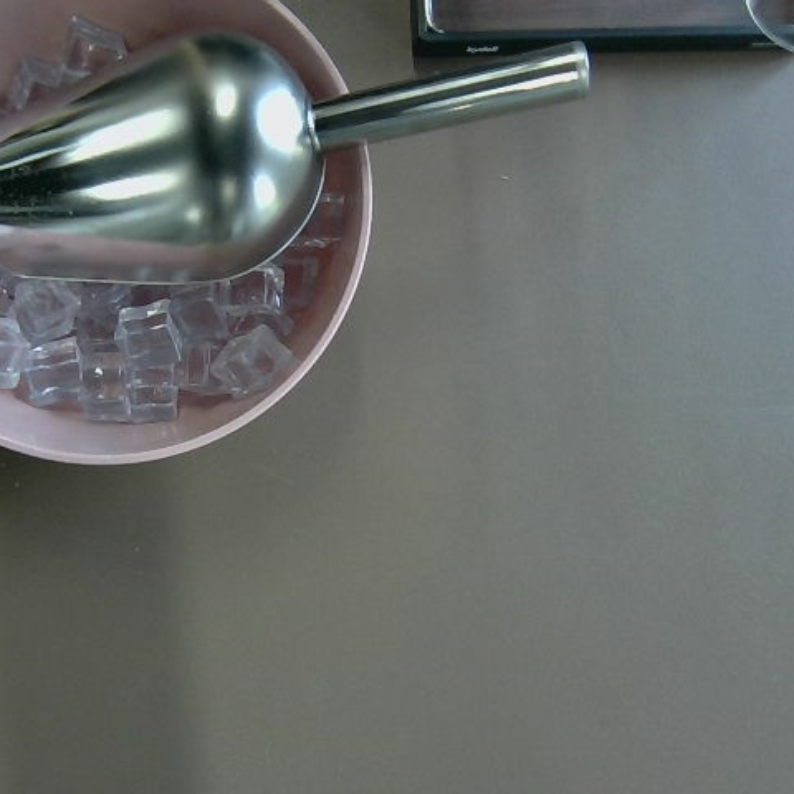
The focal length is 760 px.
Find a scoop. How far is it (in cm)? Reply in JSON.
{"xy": [174, 172], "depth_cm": 27.6}
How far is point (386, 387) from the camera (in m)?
0.386
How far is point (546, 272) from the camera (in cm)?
39.1
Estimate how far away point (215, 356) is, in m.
0.323
